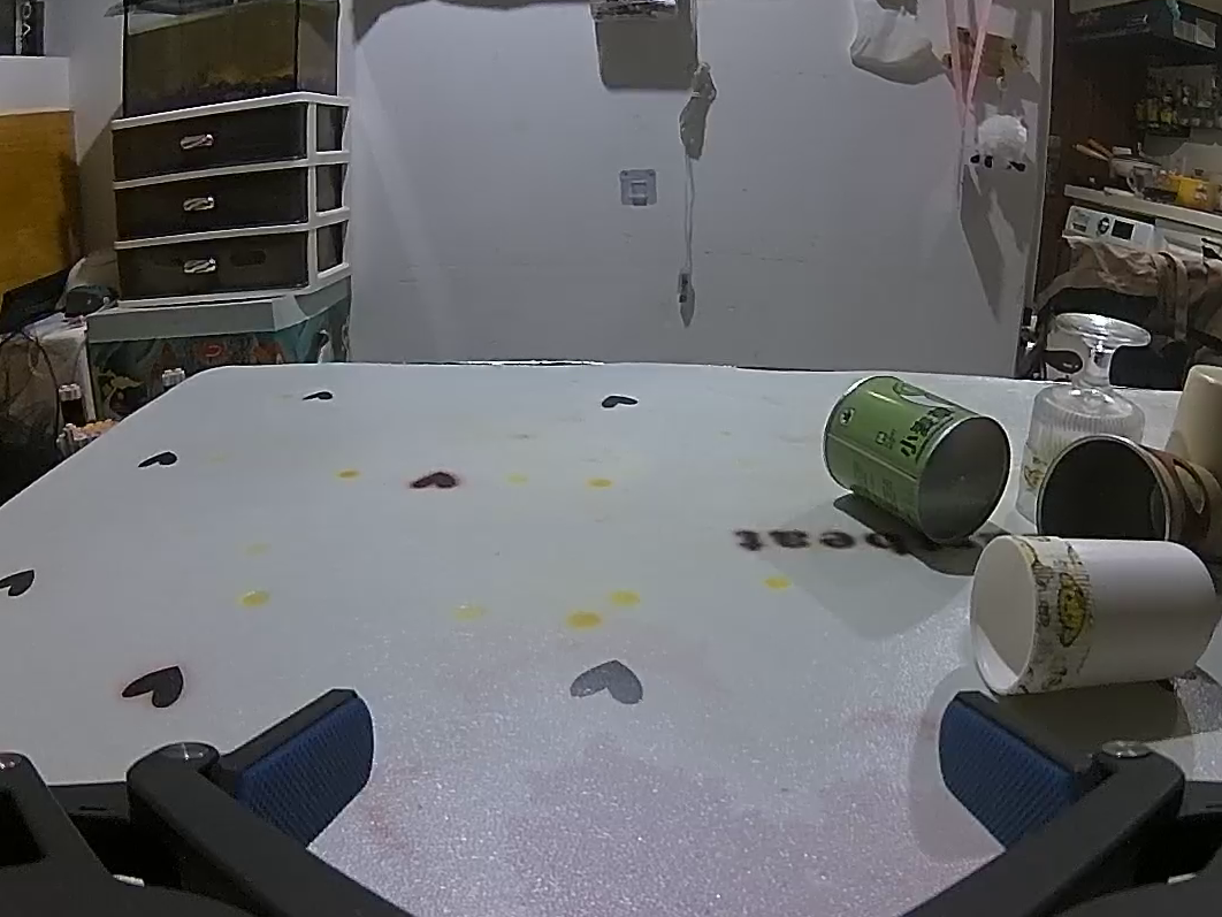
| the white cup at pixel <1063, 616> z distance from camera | 28.9 centimeters |
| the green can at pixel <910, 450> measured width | 6.7 centimeters |
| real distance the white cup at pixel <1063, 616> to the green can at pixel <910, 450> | 15.5 centimeters |
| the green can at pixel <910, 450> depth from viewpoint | 42.7 centimeters |
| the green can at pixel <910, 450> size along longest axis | 10.5 centimeters |
